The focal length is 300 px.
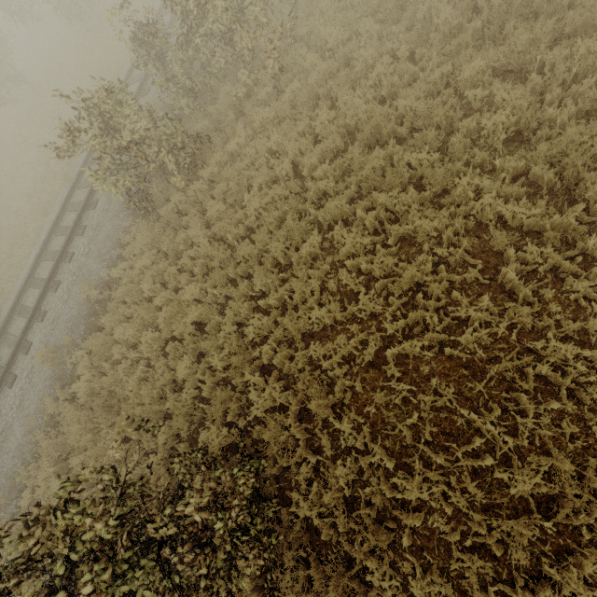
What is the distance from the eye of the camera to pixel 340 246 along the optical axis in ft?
20.8

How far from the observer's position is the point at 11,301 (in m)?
11.3

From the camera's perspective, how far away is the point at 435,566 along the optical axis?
13.4 ft

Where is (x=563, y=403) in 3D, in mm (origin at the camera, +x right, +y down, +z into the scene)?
(3660, 1447, 4117)

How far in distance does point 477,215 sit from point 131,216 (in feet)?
32.9

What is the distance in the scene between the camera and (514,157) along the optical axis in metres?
5.30

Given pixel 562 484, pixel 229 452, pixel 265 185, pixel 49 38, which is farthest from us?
pixel 49 38

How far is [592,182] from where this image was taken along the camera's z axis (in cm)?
429

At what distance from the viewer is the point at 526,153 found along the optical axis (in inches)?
214

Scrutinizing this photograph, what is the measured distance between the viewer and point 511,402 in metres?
4.37

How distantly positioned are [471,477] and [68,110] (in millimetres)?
21815

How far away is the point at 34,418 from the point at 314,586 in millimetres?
8727

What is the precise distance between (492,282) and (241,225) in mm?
5653

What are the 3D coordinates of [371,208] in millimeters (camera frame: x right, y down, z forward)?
(1587, -1951, 6469)

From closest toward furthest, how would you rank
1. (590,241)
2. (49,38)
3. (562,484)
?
(562,484) < (590,241) < (49,38)

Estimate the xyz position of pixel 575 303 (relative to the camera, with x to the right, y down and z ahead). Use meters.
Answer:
(4.10, 0.08, 4.42)

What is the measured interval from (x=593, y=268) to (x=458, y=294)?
1.73m

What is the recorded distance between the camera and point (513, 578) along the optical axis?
149 inches

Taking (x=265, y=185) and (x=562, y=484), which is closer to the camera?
(x=562, y=484)

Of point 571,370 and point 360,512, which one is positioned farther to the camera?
point 360,512

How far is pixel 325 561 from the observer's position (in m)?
4.72

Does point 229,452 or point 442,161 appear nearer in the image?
point 229,452

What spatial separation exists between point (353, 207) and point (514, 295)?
135 inches
